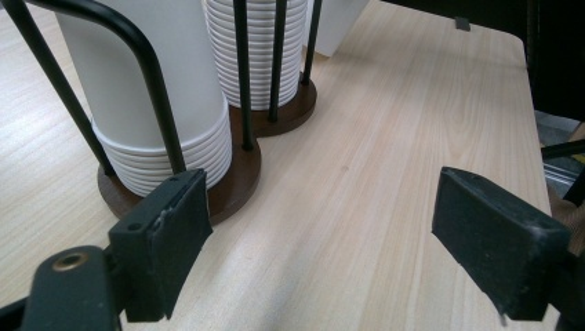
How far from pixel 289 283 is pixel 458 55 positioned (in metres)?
0.373

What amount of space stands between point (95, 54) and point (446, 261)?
0.215m

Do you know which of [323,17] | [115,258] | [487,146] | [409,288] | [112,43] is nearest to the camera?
[115,258]

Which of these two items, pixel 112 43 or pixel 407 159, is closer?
pixel 112 43

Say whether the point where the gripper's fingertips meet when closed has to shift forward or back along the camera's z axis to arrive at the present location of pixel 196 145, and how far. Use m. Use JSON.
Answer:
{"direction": "forward", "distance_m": 0.048}

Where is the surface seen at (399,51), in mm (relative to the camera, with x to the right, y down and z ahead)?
(135, -145, 378)

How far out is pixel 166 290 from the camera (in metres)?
0.070

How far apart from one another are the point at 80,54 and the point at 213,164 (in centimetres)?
8.5

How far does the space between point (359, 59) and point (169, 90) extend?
272mm

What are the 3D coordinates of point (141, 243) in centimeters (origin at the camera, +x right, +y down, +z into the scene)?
(-3.2, 1.6, 6.3)

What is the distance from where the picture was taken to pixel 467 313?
0.545ft

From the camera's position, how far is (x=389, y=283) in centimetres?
17.3

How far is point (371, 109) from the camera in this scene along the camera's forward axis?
28.8 centimetres

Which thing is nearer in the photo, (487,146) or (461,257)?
(461,257)

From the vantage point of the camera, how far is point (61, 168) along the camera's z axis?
8.05 inches

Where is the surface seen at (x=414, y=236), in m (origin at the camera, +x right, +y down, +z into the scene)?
(0.080, 0.047, 0.197)

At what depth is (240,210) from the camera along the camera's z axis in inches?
7.73

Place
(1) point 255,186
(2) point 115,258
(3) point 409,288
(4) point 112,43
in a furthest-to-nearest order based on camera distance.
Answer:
(1) point 255,186
(3) point 409,288
(4) point 112,43
(2) point 115,258

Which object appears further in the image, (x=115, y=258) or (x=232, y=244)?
(x=232, y=244)

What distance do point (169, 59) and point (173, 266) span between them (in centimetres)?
9.2

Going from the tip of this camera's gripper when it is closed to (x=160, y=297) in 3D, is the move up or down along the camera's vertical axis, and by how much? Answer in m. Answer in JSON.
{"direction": "down", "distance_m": 0.023}

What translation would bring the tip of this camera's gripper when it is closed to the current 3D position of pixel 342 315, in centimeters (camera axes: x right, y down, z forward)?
(1.7, 7.2, 4.5)

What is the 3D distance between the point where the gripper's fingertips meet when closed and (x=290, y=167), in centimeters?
11.4

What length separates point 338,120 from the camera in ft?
0.887

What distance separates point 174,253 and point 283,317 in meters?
0.101

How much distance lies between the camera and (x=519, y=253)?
6.3cm

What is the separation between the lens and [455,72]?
35.5cm
